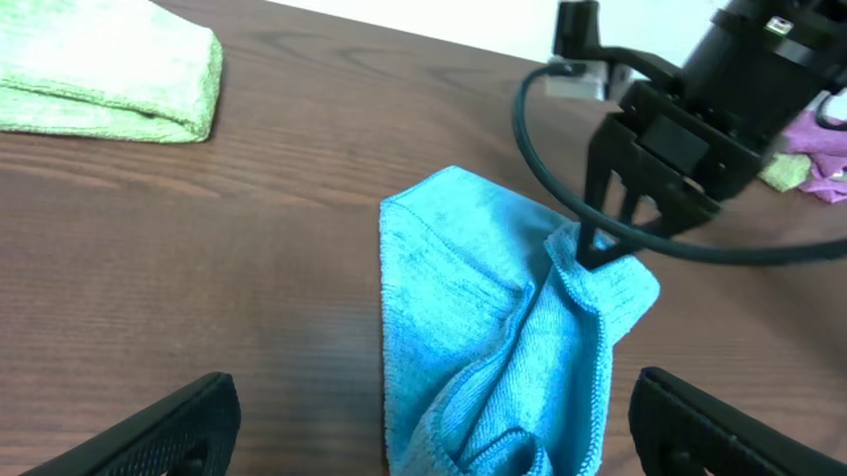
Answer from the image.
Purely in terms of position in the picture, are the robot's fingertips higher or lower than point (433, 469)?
higher
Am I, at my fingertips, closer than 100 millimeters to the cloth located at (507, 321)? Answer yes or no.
no
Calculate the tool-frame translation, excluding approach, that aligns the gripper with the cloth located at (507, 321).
right by 53 millimeters, down by 101 millimeters
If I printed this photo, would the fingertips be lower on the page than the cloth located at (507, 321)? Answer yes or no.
yes
